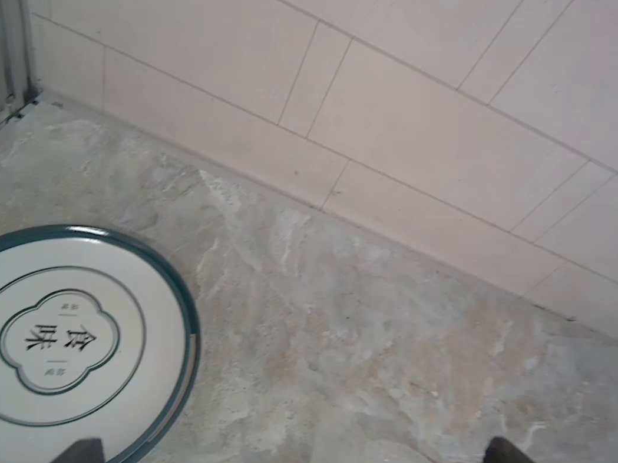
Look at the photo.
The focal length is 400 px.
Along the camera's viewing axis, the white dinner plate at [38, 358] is 27 cm out.
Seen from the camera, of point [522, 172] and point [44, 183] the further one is point [522, 172].
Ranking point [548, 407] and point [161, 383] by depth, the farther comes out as point [548, 407].
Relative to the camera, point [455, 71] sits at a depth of 38 cm.
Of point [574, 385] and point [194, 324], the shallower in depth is point [194, 324].
